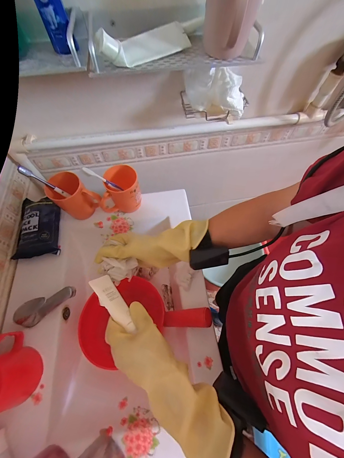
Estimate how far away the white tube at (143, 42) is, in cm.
31.7
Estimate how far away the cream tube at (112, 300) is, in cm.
34.2
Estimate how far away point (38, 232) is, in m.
0.488
